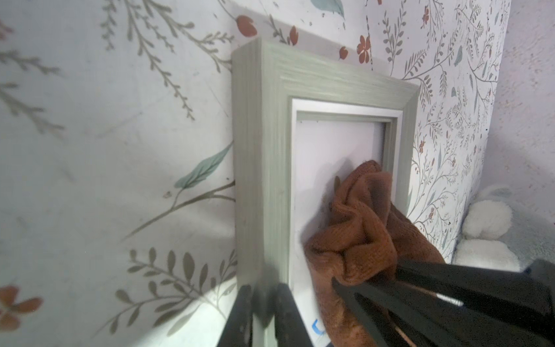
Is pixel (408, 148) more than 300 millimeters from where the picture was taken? No.
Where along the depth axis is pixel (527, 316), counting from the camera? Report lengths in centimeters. Around 9.4 centimeters.
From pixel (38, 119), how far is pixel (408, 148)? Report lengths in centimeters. Around 20.7 centimeters.
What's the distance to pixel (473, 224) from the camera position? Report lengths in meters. It's about 0.412 meters away.
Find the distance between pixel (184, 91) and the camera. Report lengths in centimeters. It's 7.9 centimeters away.
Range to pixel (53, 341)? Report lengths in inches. I'd say 2.6 inches.
